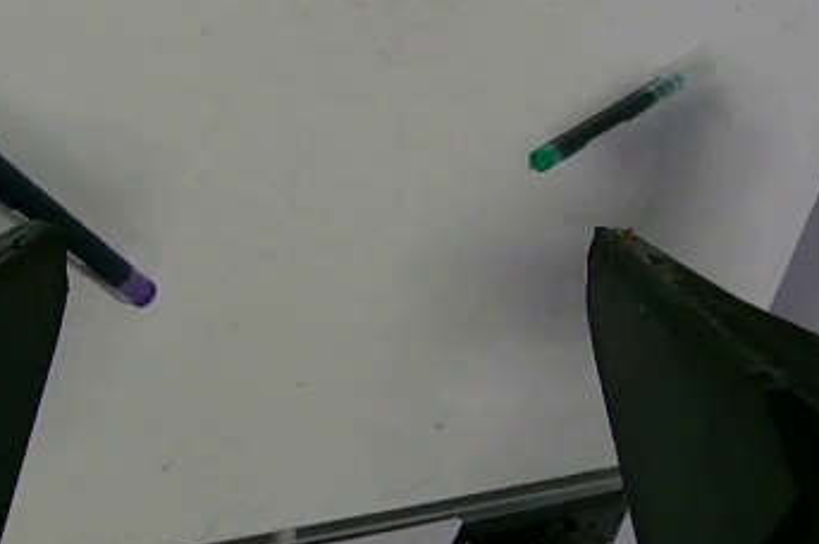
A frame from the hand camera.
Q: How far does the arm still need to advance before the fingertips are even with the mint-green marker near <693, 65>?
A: Approx. 26.3 centimeters.
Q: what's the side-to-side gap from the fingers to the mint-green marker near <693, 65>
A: Probably 18.2 centimeters to the right.
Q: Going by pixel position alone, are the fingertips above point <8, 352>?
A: Yes.
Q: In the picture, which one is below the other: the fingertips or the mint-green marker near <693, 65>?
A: The fingertips appear below the mint-green marker near <693, 65> in the picture.
